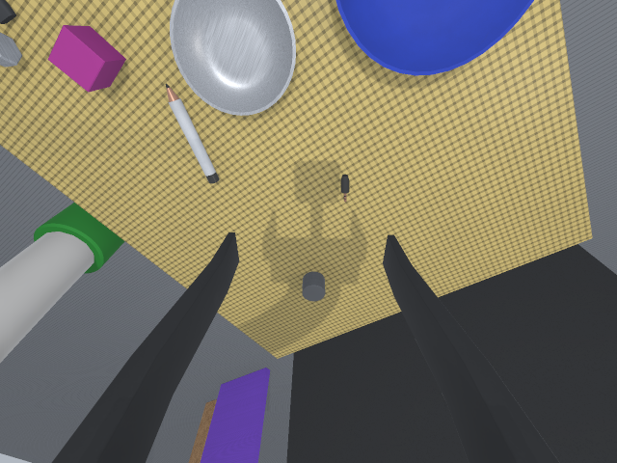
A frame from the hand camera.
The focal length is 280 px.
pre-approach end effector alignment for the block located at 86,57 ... Left 0.199 metres, up 0.105 metres.
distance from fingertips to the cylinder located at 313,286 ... 0.245 metres.
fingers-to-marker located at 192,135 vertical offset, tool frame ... Up 0.032 metres.
